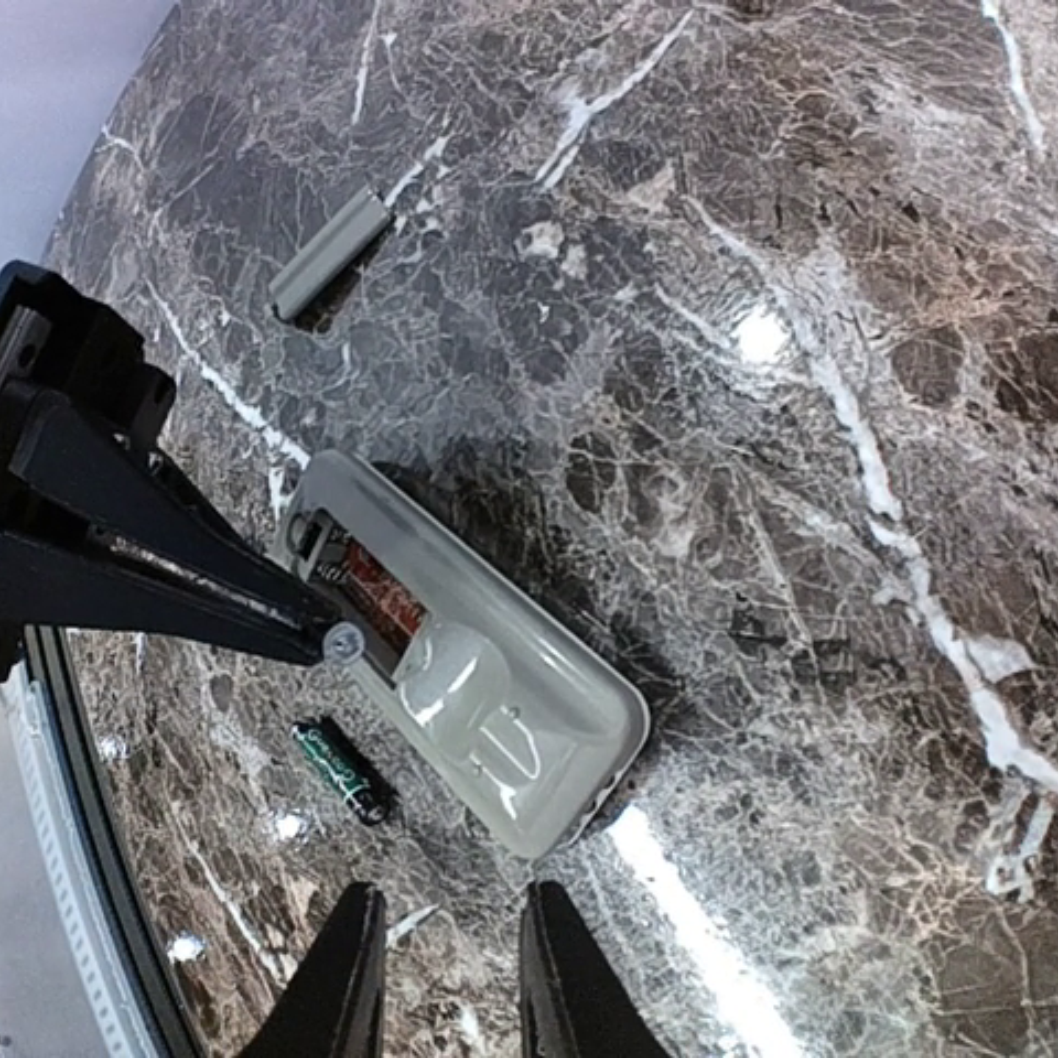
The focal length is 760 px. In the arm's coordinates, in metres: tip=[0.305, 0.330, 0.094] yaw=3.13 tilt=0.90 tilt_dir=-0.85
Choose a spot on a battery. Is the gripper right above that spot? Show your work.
Battery: pixel (338, 761)
Going straight down, the gripper lands at: (692, 811)
Error right in the picture ≈ -0.111 m
Error up in the picture ≈ 0.005 m
Picture right, in the arm's axes = (cos(yaw), sin(yaw)) = (cos(3.13), sin(3.13)) = (-1.000, 0.012)
Picture up, in the arm's axes = (-sin(yaw), cos(yaw)) = (-0.012, -1.000)
Move = error right × picture right + error up × picture up = -0.111 × (-1.000, 0.012) + 0.005 × (-0.012, -1.000) = (0.111, -0.006) m
Goal = tip + move = (0.305, 0.330) + (0.111, -0.006) = (0.416, 0.324) m
Length of the move = √(0.111² + (-0.006)²) = 0.111 m
Lined up (within 0.02 m)? 0.111 ≥ 0.02, so no
